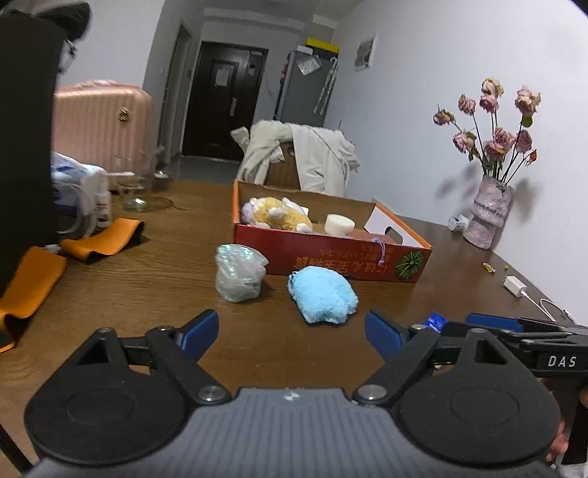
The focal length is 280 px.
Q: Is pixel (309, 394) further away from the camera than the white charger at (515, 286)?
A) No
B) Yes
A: A
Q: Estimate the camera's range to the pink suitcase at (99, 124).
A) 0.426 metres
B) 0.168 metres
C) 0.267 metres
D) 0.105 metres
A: A
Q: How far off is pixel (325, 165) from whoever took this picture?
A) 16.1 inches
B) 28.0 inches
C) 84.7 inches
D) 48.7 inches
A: D
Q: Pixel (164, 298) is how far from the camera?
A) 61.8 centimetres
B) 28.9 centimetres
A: B
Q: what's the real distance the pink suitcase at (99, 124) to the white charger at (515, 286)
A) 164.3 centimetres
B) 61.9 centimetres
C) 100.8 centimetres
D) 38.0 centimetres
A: C
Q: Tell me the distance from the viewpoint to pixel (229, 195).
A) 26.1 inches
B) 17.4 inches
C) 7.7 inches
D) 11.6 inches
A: A
